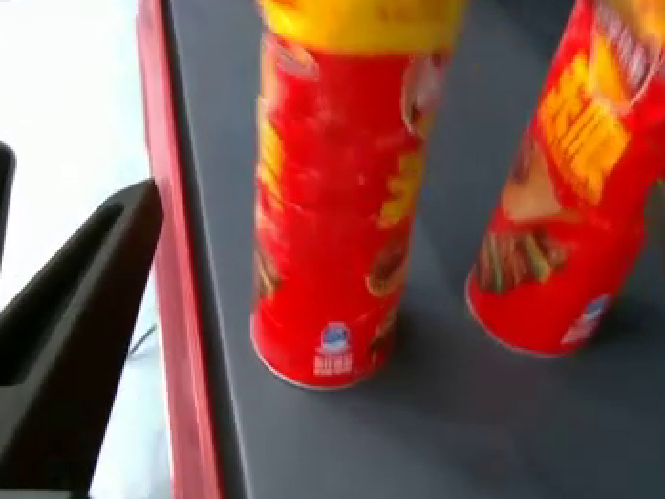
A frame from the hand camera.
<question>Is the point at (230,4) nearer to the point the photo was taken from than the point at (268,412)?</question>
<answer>No.</answer>
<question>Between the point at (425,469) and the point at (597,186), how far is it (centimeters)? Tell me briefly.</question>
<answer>roughly 13.6 centimeters</answer>
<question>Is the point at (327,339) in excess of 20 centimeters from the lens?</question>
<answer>Yes.</answer>
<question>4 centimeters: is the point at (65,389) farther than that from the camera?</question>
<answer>Yes.</answer>
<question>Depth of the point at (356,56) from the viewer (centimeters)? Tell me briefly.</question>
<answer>It's about 16.3 centimeters away.</answer>
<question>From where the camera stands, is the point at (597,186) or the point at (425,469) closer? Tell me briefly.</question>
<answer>Going with the point at (597,186).</answer>
